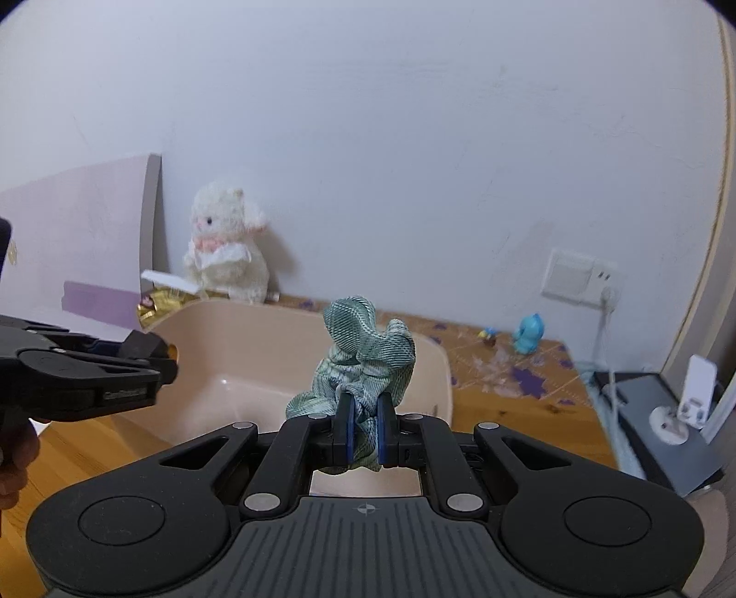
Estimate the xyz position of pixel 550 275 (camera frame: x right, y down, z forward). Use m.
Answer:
(0.337, -0.088, 0.558)

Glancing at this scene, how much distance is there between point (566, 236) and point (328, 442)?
23.41 inches

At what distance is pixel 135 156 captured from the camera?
1.786 ft

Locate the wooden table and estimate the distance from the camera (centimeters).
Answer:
[92,451], 28.6 centimeters

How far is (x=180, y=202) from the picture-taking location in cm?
62.0

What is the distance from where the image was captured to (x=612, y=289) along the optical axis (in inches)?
21.10

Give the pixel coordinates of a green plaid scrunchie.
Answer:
(368, 354)

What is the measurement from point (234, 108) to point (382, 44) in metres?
0.289

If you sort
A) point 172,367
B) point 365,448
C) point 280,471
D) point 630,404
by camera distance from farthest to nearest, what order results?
point 630,404
point 172,367
point 365,448
point 280,471

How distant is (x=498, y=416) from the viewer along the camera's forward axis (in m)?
0.416

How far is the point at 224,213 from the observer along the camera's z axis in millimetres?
511

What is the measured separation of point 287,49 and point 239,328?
0.490 meters

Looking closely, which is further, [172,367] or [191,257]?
[191,257]

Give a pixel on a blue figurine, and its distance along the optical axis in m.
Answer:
[529, 334], 0.537 m

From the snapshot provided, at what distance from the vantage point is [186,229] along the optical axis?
25.48 inches

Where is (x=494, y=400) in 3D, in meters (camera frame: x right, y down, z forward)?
(0.177, 0.106, 0.443)

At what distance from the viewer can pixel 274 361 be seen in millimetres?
397

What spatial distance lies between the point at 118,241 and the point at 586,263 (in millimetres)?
948

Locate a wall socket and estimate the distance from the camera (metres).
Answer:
(580, 276), 0.544 metres

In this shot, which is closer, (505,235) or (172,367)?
(172,367)

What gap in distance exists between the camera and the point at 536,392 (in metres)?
0.465
